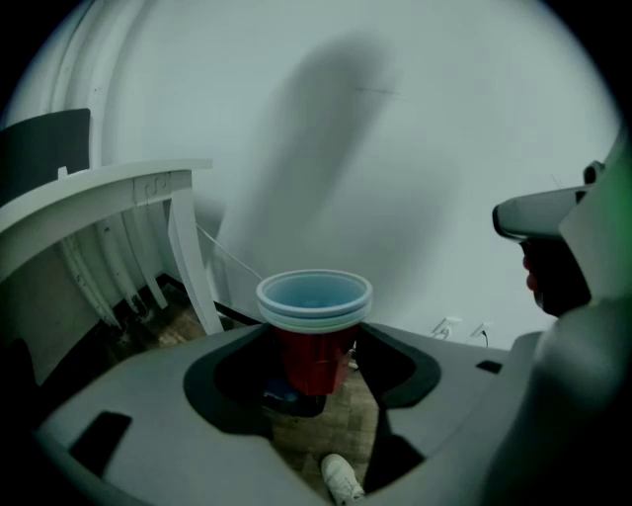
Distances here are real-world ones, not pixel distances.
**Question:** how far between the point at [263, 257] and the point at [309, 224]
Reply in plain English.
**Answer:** A string stretched from the point at [263, 257] to the point at [309, 224] would measure 20.3 cm.

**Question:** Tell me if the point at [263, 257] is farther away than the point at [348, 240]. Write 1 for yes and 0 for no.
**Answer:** 1

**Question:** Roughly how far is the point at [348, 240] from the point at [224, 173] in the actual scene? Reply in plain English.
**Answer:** The distance of the point at [348, 240] from the point at [224, 173] is about 40.9 cm.

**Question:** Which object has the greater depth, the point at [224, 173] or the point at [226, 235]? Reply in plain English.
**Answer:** When the point at [224, 173] and the point at [226, 235] are compared by camera distance, the farther is the point at [226, 235].

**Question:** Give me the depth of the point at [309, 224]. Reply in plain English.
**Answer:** In this image, the depth of the point at [309, 224] is roughly 39.5 cm.

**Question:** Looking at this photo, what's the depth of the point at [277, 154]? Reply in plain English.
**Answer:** The picture puts the point at [277, 154] at a depth of 32.5 cm.

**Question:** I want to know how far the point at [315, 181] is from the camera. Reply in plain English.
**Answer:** The camera sees the point at [315, 181] at a depth of 33.9 cm.

